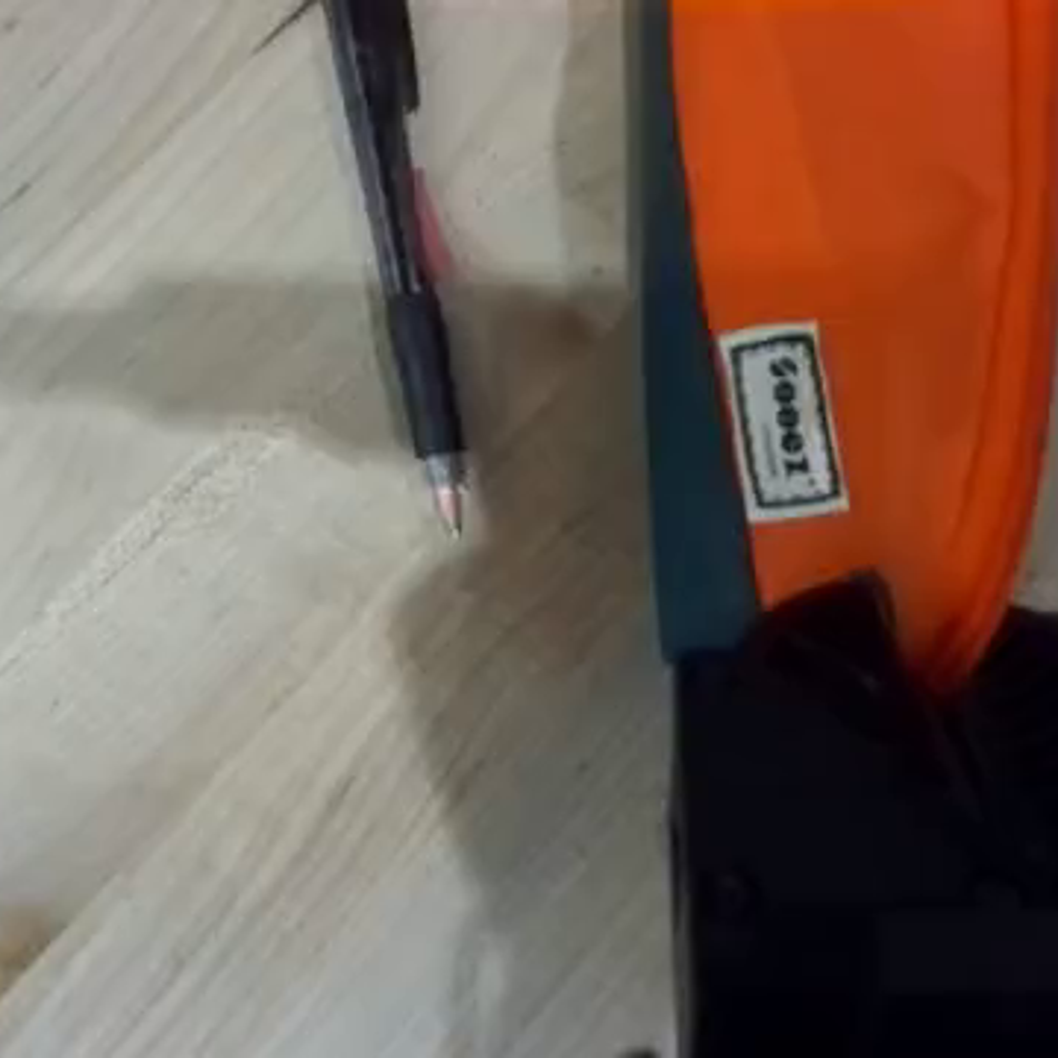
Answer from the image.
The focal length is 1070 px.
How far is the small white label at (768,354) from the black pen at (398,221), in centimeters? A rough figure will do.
Estimated: 9 centimeters.
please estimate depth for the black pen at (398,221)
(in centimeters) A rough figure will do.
I'd estimate 22 centimeters.
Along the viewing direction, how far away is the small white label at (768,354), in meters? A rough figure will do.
Roughly 0.17 meters from the viewpoint.
